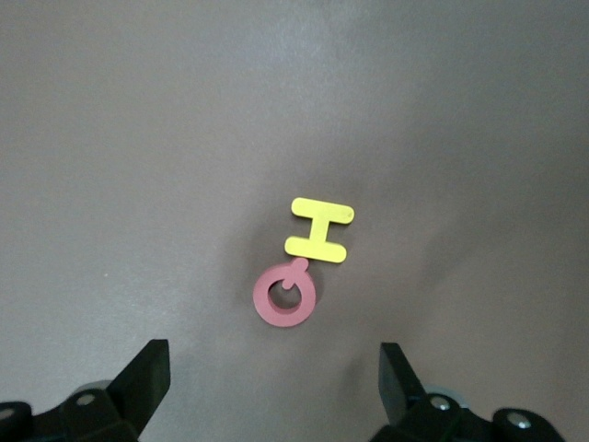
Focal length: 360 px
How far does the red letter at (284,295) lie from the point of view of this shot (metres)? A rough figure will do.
Approximately 0.19 metres.
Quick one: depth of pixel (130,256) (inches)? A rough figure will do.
That's 8 inches.
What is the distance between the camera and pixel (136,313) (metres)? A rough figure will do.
Its depth is about 0.19 metres.
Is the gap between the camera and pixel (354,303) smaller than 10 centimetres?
No
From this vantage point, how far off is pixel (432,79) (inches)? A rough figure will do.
It's about 7 inches away.
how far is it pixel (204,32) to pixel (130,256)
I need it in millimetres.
~122 millimetres
